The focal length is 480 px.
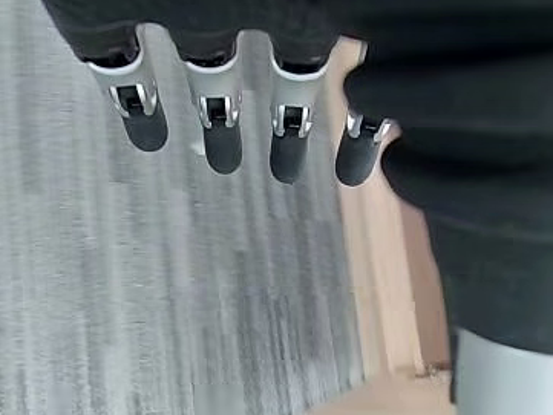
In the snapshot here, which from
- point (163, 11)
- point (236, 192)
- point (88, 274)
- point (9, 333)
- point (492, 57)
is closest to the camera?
point (492, 57)

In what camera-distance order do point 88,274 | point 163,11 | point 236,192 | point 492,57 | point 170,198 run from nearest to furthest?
point 492,57, point 163,11, point 88,274, point 170,198, point 236,192

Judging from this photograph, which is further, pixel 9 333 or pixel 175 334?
pixel 175 334

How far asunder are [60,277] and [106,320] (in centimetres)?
8.4

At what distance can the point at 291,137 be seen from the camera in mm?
172

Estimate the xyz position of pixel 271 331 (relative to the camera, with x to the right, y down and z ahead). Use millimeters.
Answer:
(-7, 222, 833)

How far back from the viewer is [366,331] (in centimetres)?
92.6

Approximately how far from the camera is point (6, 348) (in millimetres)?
550

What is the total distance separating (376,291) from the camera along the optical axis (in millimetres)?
962

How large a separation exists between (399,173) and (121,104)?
0.344 feet

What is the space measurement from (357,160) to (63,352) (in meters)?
0.561

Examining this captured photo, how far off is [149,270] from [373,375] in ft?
1.581

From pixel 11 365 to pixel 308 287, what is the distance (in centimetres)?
54.5

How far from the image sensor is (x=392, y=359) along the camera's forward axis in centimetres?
94.1

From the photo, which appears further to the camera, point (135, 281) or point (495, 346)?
point (135, 281)

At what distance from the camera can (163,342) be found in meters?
0.684

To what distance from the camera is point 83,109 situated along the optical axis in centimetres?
72.2

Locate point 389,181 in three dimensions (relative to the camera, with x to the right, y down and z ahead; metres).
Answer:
(0.017, -0.004, 0.074)

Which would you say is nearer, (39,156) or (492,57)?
(492,57)

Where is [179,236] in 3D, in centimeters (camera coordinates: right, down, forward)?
(-15.5, 4.7, 76.4)

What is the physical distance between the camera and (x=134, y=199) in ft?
2.394

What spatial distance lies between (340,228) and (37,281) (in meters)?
0.617

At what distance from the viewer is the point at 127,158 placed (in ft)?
2.446
